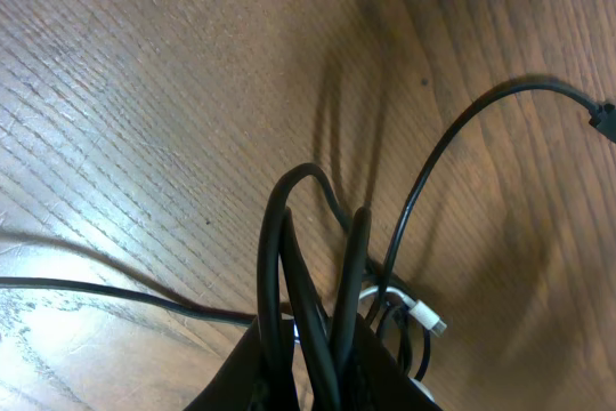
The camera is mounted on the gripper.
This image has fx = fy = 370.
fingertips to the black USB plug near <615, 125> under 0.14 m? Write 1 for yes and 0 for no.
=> 0
